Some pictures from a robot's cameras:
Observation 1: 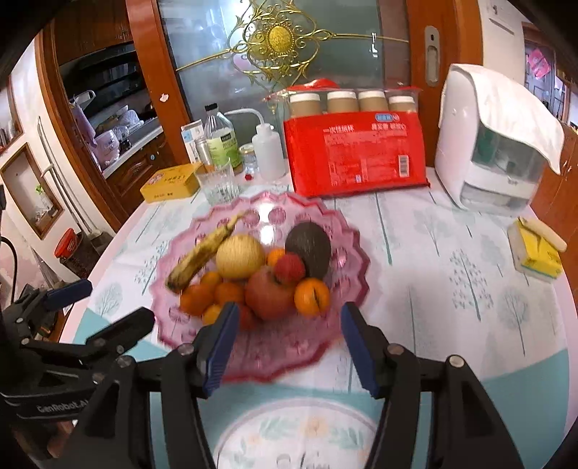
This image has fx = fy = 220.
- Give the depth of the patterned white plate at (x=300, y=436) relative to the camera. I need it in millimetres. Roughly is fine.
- 175 millimetres.
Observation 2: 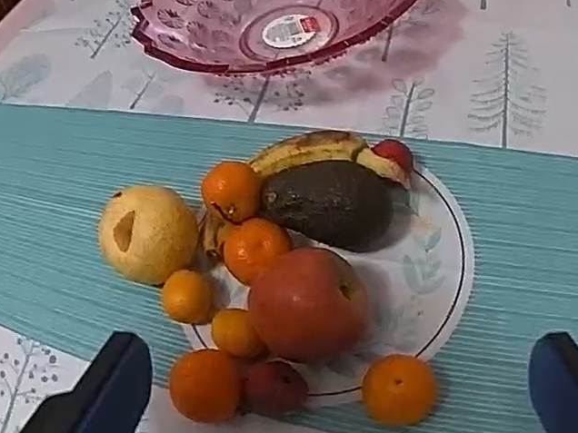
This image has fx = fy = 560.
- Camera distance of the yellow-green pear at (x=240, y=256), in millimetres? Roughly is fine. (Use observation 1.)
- 269 millimetres.
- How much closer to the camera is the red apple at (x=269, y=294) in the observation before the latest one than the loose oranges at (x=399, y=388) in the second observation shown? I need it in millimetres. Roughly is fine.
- 39 millimetres.
